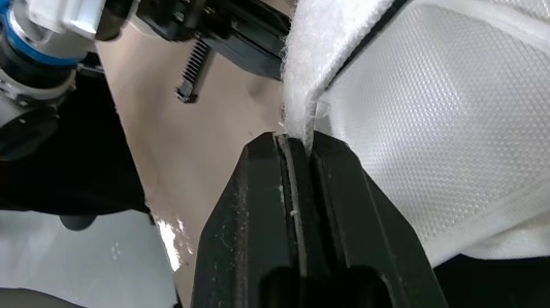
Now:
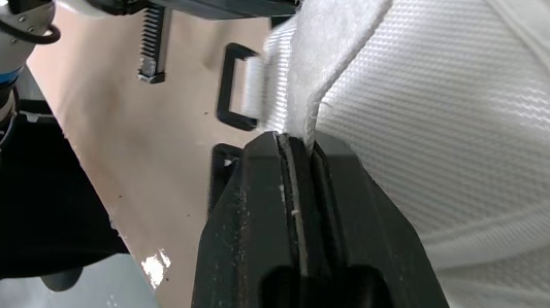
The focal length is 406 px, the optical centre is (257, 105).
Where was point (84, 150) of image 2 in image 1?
[130, 129]
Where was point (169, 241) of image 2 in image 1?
[189, 231]
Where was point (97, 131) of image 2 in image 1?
[143, 118]
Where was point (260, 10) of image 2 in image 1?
hidden
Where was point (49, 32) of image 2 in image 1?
[121, 33]
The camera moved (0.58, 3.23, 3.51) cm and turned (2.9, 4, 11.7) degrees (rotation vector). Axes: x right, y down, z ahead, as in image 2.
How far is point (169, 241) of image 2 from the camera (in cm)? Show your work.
Same point in image 1: (189, 231)
Lens distortion: small
Without the rotation = (189, 231) rotated by (-2.9, -4, -11.7) degrees = (188, 270)
Shift in y = 270 - 241 = 29 px
Pixels from centre = 270 - 105 = 165 px
Depth = (focal length * move down - pixels from centre * move ahead) / shift = (406 * 3.23 - 165 * 3.51) / 29 = (1311.38 - 579.15) / 29 = 732.23 / 29 = 25.2 cm
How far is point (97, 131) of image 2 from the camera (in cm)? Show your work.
Same point in image 1: (143, 118)
Lens distortion: small
Without the rotation = (143, 118) rotated by (-2.9, -4, -11.7) degrees = (119, 165)
Shift in y = 165 - 131 = 34 px
Pixels from centre = 165 - 105 = 60 px
Depth = (focal length * move down - pixels from centre * move ahead) / shift = (406 * 3.23 - 60 * 3.51) / 34 = (1311.38 - 210.6) / 34 = 1100.78 / 34 = 32.4 cm
